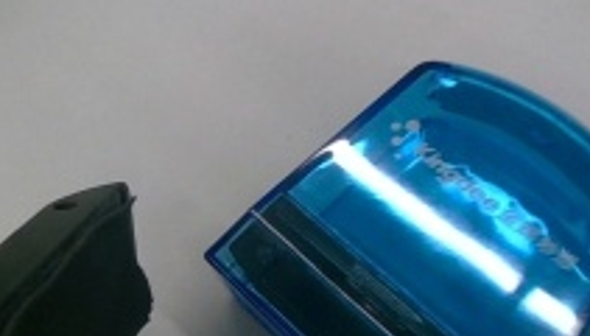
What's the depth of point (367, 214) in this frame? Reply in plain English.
Point (367, 214) sits about 96 mm away.
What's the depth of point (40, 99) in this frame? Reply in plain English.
Point (40, 99) sits about 141 mm away.
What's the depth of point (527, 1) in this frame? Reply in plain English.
Point (527, 1) sits about 136 mm away.
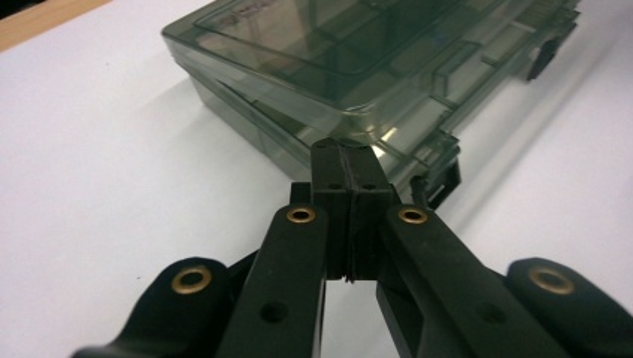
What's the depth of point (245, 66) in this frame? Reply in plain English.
Point (245, 66) sits about 128 mm away.
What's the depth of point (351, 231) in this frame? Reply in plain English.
Point (351, 231) sits about 86 mm away.
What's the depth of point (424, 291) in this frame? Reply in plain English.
Point (424, 291) sits about 59 mm away.
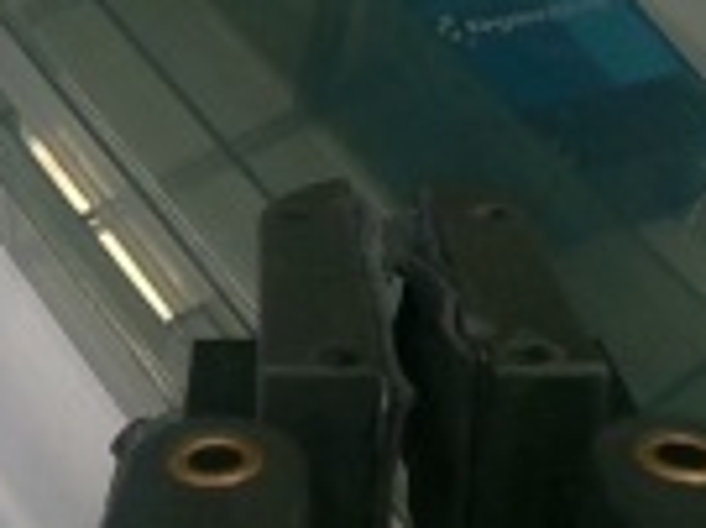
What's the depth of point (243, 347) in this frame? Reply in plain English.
Point (243, 347) sits about 90 mm away.
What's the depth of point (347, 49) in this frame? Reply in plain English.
Point (347, 49) sits about 198 mm away.
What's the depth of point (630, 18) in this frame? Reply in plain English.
Point (630, 18) sits about 215 mm away.
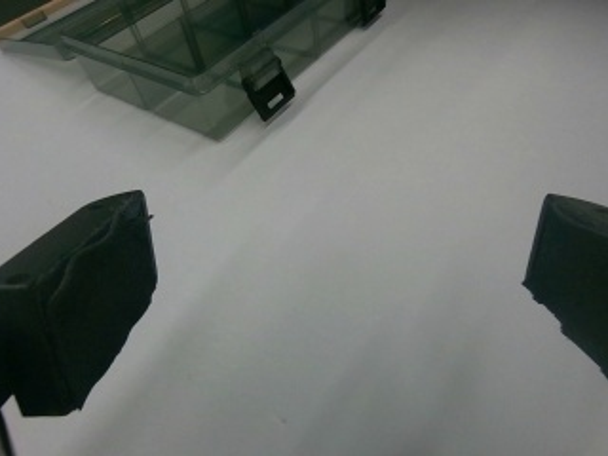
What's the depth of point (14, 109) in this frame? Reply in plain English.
Point (14, 109) sits about 293 mm away.
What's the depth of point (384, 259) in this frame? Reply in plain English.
Point (384, 259) sits about 169 mm away.
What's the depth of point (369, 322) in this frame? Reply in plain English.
Point (369, 322) sits about 153 mm away.
